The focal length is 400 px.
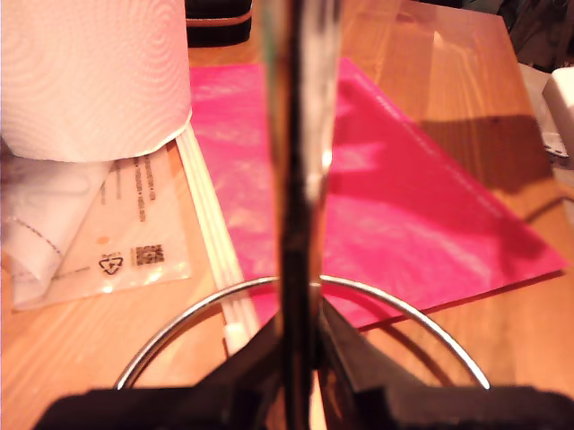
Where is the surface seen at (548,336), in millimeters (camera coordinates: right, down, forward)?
(111, 50, 176)

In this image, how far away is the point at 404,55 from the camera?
0.401m

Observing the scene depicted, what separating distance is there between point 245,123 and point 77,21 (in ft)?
0.386

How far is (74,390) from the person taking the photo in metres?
0.143

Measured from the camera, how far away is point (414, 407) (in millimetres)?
54

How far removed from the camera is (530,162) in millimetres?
278

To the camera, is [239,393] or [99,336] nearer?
[239,393]

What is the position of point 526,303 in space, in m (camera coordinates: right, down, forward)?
(0.108, 0.039, 0.189)

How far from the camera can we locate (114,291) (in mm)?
174

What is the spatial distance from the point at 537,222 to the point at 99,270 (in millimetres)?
232

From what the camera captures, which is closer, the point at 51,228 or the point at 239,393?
the point at 239,393

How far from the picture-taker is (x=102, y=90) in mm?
209

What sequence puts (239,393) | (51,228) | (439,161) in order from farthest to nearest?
(439,161) > (51,228) > (239,393)

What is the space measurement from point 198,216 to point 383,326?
10.6cm

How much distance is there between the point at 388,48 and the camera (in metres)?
0.412

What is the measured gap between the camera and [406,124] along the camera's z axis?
0.299m

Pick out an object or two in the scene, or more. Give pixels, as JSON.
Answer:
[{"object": "clear plastic wrapper", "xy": [98, 242]}, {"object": "metallic stand", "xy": [300, 133]}]

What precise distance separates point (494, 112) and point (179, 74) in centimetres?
24.5
